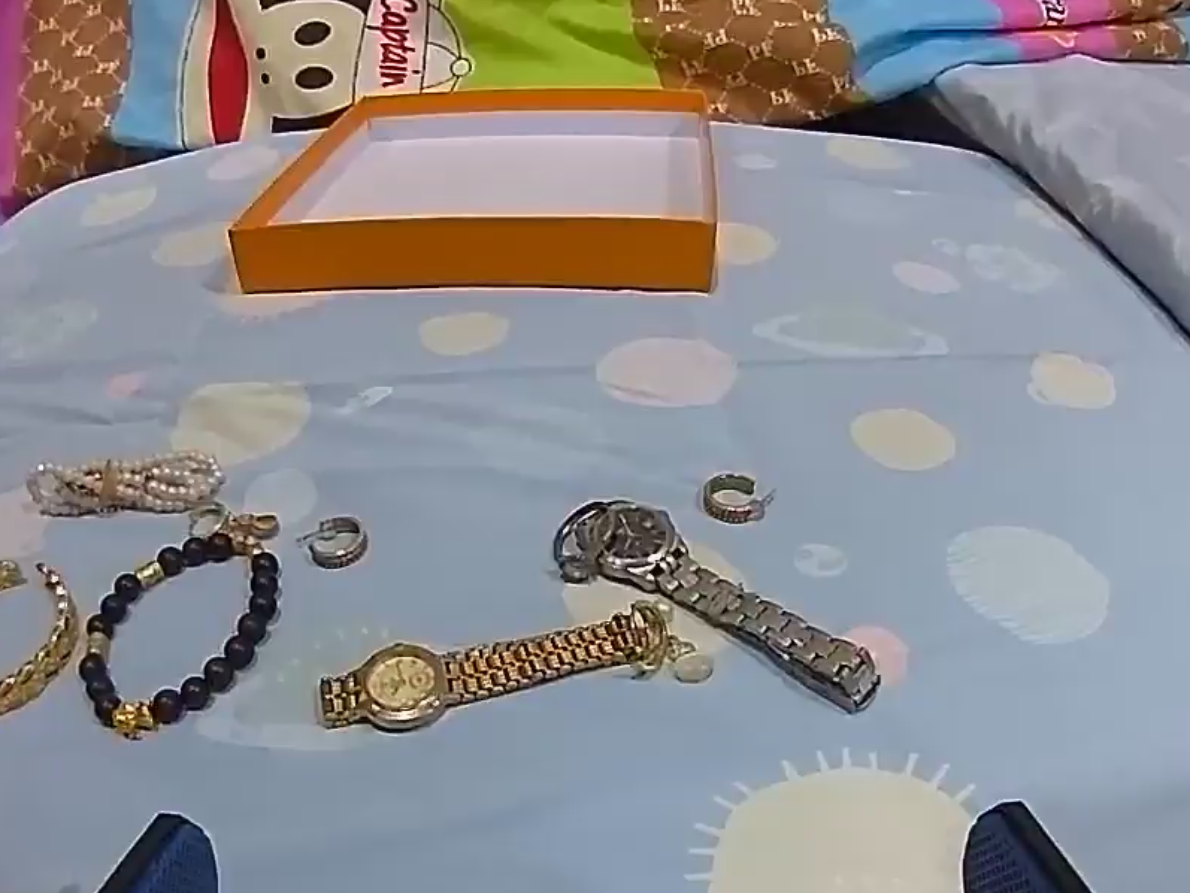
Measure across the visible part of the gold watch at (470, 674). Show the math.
True size ≈ 8.7 cm
Opposite edges: (320, 700), (671, 640)
Apparent size = √((671 - 320)² + (700 - 640)²) = 356 px
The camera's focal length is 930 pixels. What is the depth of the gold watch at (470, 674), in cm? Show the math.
Depth = focal length · true size / apparent size = 930 · 8.7 / 356 = 22.7 cm
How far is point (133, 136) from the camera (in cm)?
57.0
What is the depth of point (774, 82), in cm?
56.7
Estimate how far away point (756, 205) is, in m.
0.43
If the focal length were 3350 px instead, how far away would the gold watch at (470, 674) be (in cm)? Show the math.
Depth = focal length · true size / apparent size = 3350 · 8.7 / 356 = 81.9 cm
